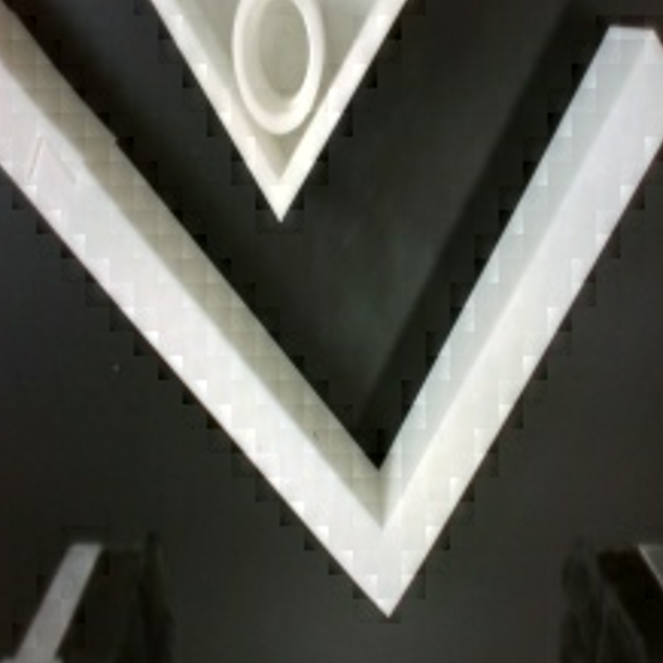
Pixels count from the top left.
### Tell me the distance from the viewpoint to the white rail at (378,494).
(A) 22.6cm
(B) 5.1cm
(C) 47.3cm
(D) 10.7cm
(A) 22.6cm

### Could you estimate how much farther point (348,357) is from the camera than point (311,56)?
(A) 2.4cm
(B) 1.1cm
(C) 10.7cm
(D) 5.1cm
(D) 5.1cm

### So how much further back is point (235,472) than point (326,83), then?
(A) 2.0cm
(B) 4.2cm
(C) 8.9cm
(B) 4.2cm

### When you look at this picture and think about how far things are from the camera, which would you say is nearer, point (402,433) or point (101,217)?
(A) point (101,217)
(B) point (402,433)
(A) point (101,217)

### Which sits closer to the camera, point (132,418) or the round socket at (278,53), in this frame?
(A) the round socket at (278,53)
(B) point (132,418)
(A) the round socket at (278,53)

